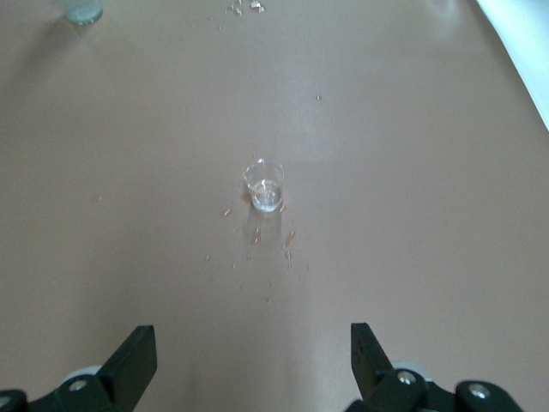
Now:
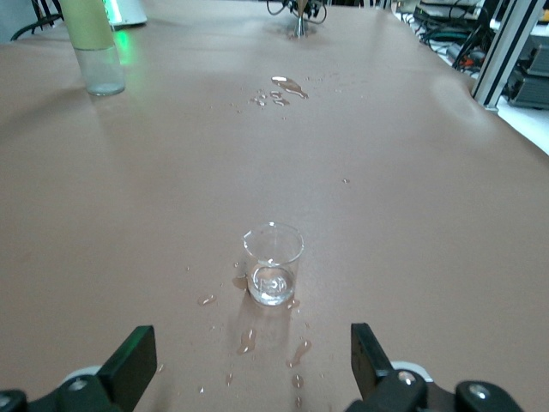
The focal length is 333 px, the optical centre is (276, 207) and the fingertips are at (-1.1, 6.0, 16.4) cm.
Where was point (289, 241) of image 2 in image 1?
[274, 172]
